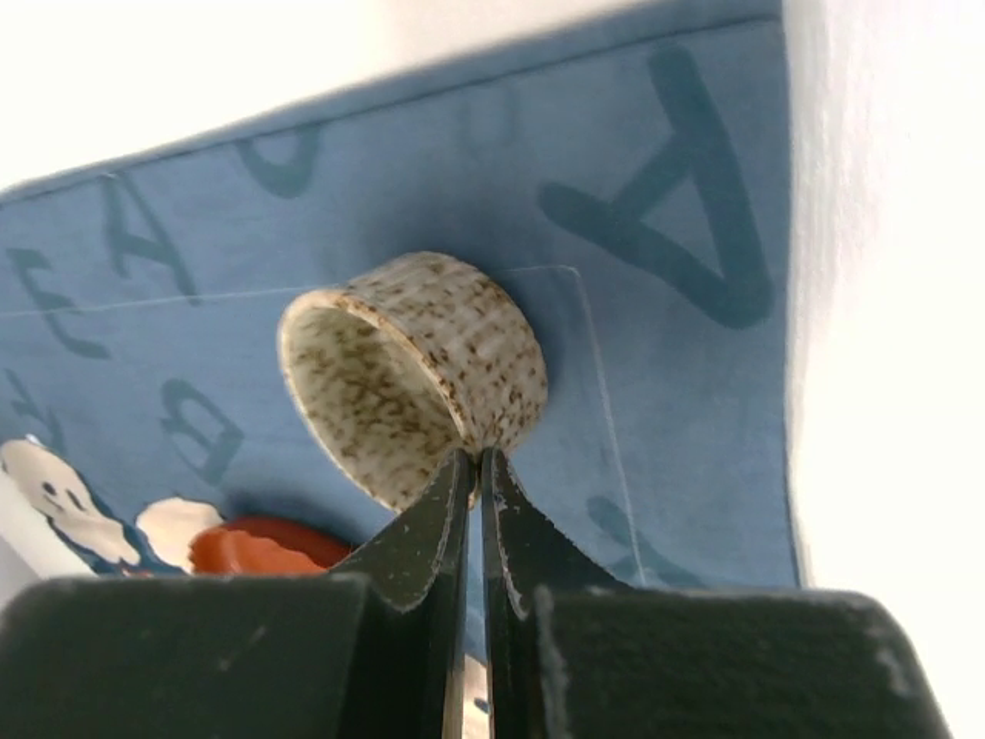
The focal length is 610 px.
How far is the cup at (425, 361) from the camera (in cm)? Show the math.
True size ≈ 7.3 cm
Edges: (308, 426), (519, 310)
Apparent size = sqrt((519 - 308)^2 + (426 - 310)^2) = 241 px
Depth = focal length * true size / apparent size = 610 * 7.3 / 241 = 18.5 cm
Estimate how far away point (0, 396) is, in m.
0.395
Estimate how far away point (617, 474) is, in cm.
19.0
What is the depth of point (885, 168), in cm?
11.4
